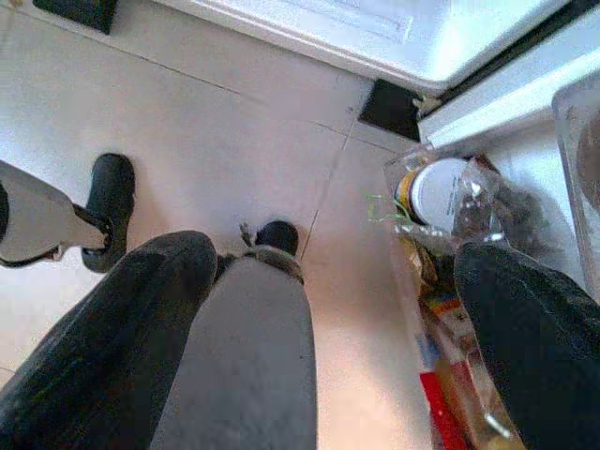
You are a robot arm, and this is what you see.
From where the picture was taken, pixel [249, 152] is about 61.5 cm away.
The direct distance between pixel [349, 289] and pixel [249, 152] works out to 28.1 cm.
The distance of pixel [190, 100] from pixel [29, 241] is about 32.2 cm.
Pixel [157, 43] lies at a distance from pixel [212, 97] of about 11.6 cm.
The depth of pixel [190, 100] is 60.1 cm.
